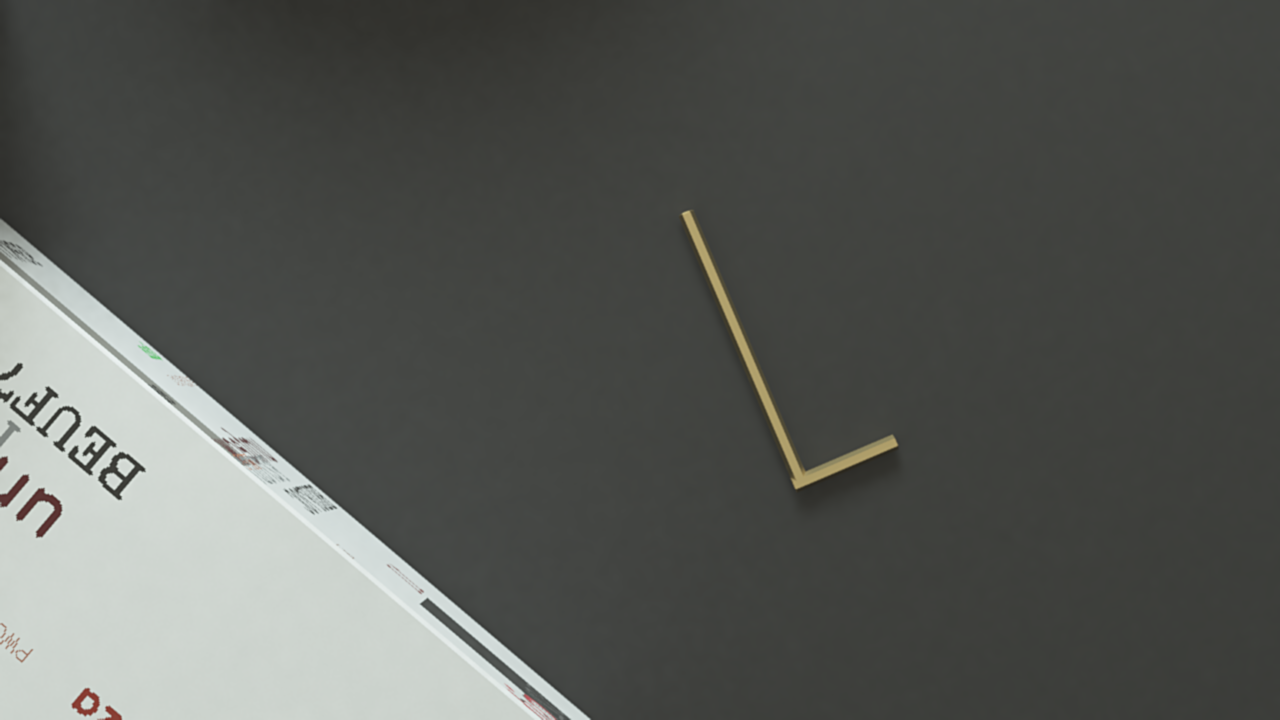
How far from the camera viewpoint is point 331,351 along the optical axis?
0.68 m

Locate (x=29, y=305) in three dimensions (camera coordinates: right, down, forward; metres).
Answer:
(-0.121, -0.011, 0.601)

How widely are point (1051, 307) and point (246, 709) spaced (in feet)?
0.67

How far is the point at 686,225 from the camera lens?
67.4 centimetres

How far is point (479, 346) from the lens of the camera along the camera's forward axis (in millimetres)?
677

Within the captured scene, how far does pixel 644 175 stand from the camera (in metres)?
0.68

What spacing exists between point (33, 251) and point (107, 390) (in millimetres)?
78

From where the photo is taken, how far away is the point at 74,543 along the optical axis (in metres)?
0.60

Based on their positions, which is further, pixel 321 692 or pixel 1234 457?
pixel 1234 457

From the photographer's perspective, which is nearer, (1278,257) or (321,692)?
(321,692)

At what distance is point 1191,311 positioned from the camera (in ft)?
2.22

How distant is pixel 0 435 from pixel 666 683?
163 mm

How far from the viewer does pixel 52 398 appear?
601 mm

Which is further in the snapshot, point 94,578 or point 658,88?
point 658,88

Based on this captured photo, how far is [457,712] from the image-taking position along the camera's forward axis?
0.60 meters

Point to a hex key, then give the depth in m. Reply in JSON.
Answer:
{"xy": [761, 383], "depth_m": 0.673}

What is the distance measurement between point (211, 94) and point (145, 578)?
0.13 m

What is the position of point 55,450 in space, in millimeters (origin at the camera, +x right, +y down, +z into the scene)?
(-116, 18, 600)
